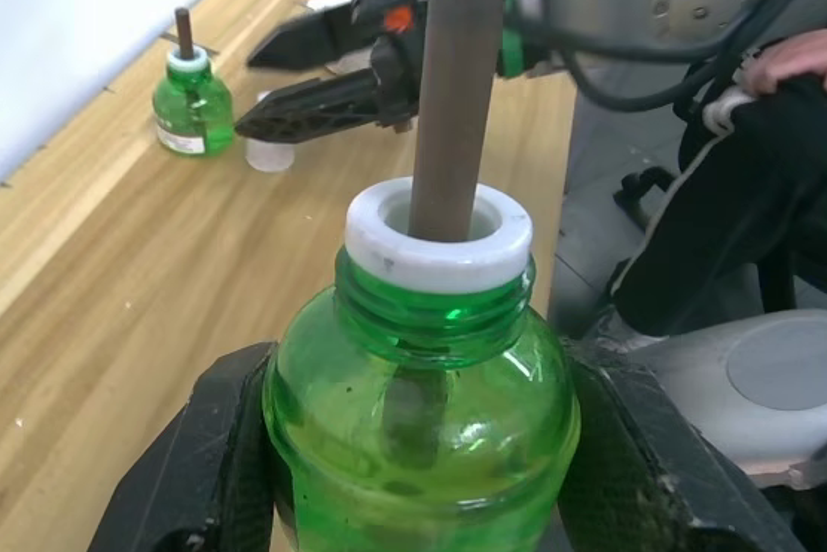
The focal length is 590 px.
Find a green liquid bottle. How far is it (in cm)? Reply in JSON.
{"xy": [192, 98], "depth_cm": 31.8}
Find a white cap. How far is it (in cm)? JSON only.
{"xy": [476, 265], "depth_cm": 6.0}
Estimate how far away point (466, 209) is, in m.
0.064
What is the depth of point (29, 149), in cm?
32.0
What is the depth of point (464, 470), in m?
0.066
